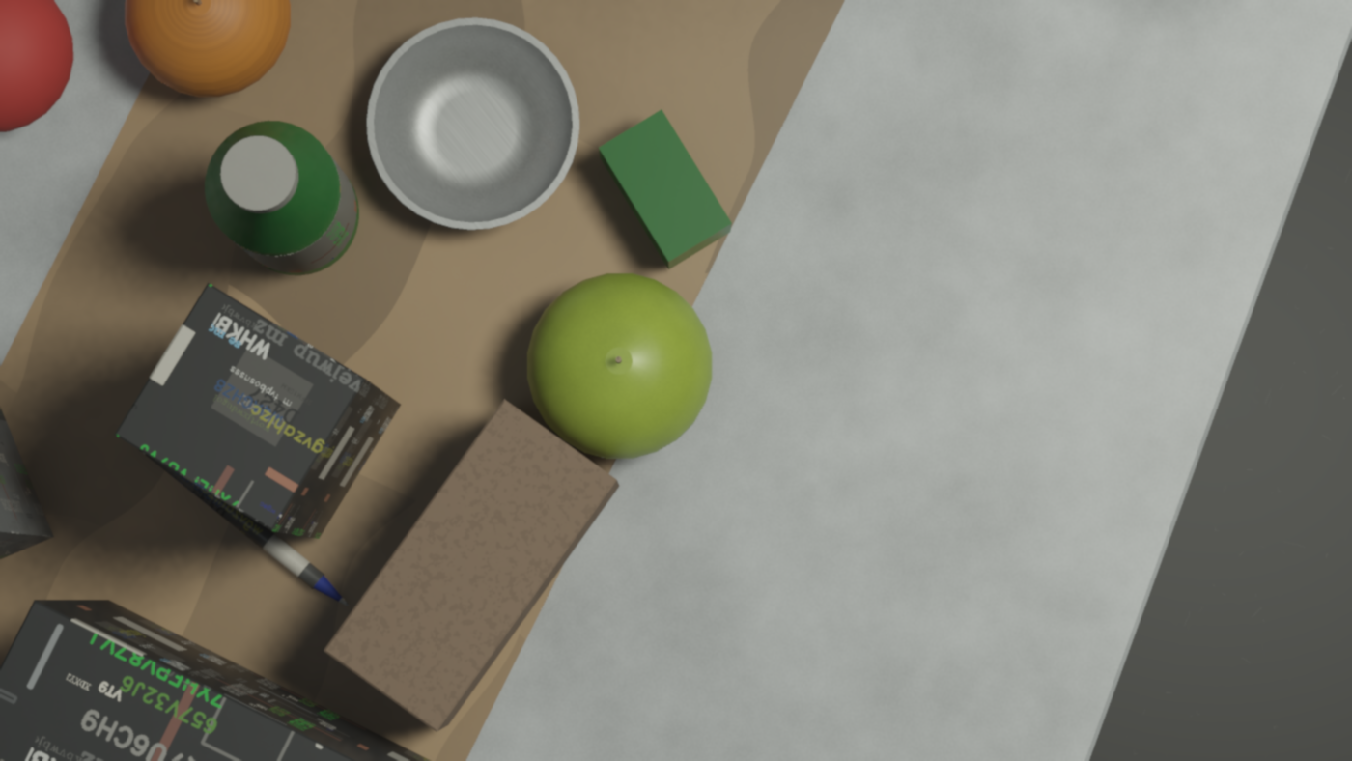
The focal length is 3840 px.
more distant: the bowl @ (473,124) or the spot at (1232,598)	spot at (1232,598)
the box @ (258,416) depth value (meters)	1.50
dist the box @ (258,416) to the bowl @ (473,124) (meters)	0.25
the bottle @ (282,198) → the spot at (934,379) length (meters)	0.33
estimated depth of the spot at (309,536) (meters)	1.65
line length the block @ (664,189) to the spot at (753,41) (meters)	0.09
camera depth of the block @ (664,189) (meters)	1.67
